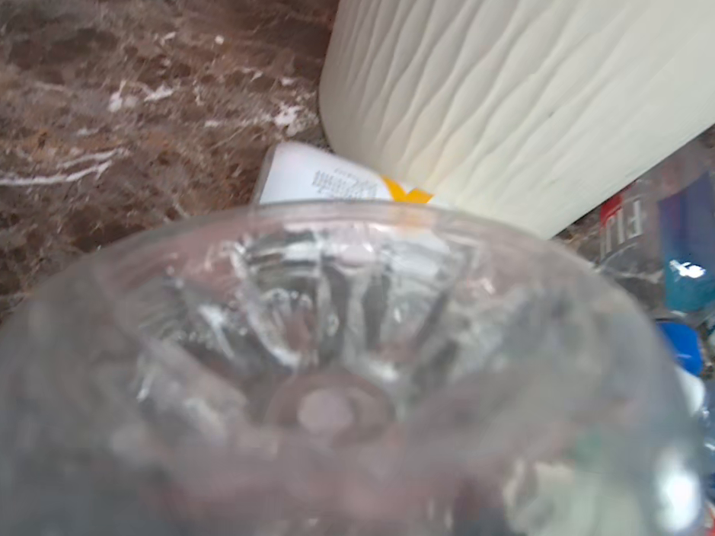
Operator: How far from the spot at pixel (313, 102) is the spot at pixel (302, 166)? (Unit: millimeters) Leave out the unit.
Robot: 139
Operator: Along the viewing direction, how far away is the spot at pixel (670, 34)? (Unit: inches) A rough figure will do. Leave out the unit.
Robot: 8
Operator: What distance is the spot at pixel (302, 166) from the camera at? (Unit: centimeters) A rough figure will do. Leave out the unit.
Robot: 26
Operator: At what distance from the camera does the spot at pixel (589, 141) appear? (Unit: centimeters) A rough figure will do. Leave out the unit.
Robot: 25
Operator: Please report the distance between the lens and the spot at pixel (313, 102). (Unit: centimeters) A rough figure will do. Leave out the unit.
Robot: 38
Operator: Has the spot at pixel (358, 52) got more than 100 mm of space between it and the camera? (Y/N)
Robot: Y
